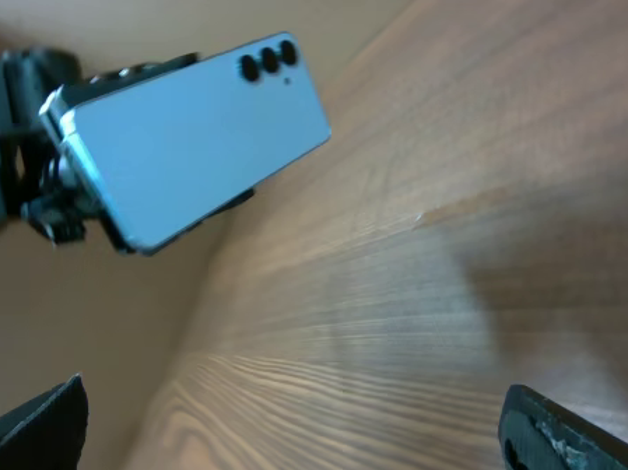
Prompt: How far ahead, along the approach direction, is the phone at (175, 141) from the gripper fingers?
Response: Around 14.2 cm.

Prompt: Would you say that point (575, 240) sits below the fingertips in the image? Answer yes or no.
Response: No.

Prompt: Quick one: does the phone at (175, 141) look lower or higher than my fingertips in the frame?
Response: Higher.

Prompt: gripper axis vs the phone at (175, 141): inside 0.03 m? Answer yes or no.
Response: No.

